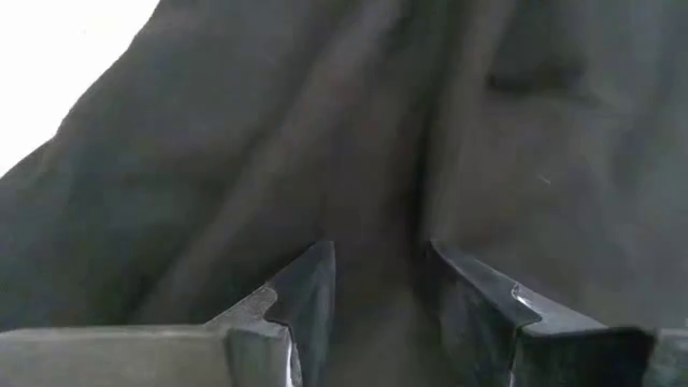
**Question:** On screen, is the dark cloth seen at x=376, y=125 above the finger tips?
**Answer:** Yes.

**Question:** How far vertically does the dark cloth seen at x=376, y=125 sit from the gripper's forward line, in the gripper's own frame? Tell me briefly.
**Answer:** Looks like 1.5 inches up.

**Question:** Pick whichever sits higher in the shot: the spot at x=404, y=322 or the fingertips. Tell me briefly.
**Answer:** In the shot, the fingertips appear higher than the spot at x=404, y=322.

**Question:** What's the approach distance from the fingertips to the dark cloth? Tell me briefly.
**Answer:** Around 0.6 inches forward.

